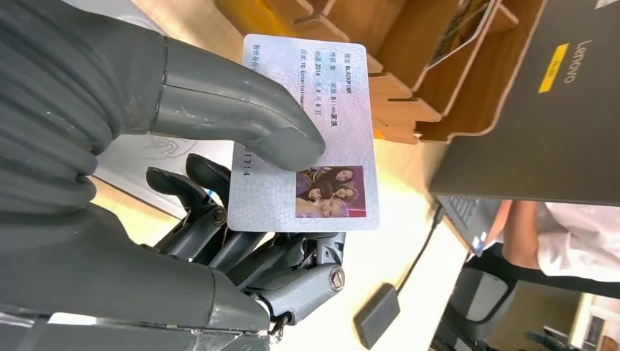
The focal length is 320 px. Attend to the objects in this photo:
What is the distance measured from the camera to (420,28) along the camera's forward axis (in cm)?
22.4

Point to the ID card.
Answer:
(345, 139)
